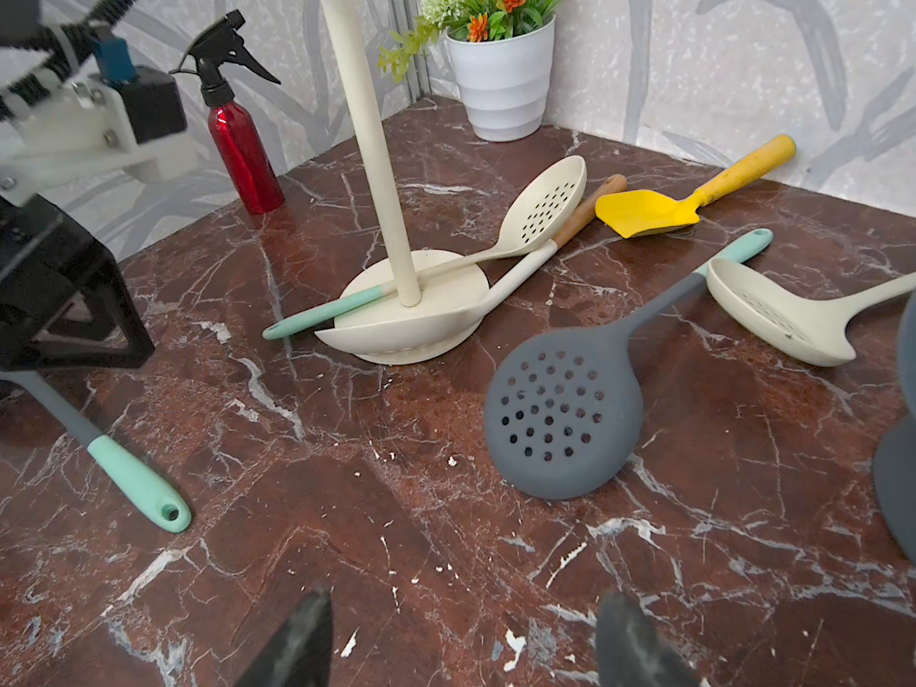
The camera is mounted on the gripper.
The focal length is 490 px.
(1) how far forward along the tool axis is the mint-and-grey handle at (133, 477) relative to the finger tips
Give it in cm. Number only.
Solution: 19.7
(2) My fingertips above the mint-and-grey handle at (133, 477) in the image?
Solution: no
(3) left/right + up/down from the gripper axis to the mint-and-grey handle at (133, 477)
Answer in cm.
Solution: 22.7 to the left, 14.6 down
